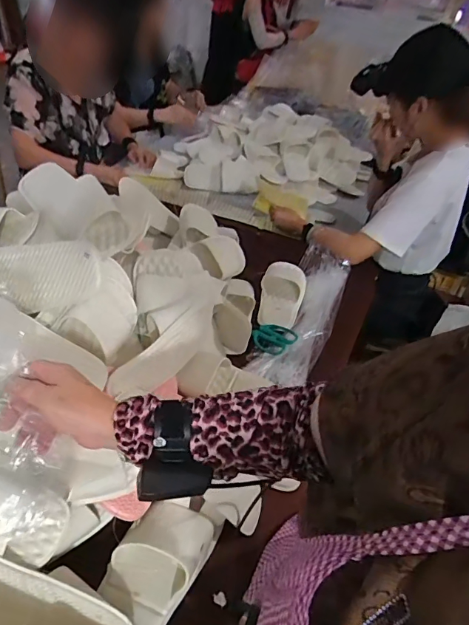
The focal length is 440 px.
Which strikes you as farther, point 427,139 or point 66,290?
point 427,139

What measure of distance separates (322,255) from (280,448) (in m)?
0.84

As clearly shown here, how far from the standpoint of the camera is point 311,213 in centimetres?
168.4

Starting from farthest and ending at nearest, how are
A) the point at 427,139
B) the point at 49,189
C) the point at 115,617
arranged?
the point at 427,139 → the point at 49,189 → the point at 115,617

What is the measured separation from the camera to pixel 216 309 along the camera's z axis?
0.85m

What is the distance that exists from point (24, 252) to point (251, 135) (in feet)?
4.82

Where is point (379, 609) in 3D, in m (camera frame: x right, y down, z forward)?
(0.076, 0.155, 0.213)

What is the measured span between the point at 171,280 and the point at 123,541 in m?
0.43

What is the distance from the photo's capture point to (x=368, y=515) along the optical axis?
0.26 m

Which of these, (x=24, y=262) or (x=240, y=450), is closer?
(x=240, y=450)

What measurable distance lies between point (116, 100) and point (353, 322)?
1.59m

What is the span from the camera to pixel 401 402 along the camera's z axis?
27.1cm

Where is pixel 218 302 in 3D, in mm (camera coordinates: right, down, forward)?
(-32, -15, 852)

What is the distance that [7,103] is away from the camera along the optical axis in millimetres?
1620

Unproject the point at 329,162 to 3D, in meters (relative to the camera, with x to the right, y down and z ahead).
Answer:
(0.369, -0.577, 1.840)

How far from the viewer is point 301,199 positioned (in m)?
1.67

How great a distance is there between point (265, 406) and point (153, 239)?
30.90 inches

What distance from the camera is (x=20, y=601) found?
0.42 m

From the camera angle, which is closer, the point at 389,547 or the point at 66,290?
the point at 389,547

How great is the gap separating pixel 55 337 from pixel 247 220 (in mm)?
988

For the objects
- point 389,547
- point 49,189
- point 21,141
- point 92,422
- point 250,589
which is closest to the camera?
point 389,547

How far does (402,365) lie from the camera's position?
283 millimetres

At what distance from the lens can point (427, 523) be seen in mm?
209
